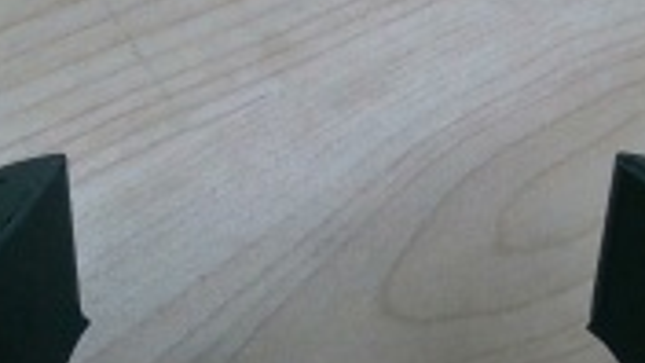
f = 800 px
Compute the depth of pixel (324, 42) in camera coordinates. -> approx. 146 millimetres
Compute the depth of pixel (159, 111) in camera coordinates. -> approx. 138 millimetres
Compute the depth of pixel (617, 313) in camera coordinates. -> approx. 114 millimetres
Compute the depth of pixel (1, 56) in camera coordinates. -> approx. 143 millimetres
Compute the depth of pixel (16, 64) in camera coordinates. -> approx. 142 millimetres
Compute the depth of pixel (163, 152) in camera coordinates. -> approx. 134 millimetres
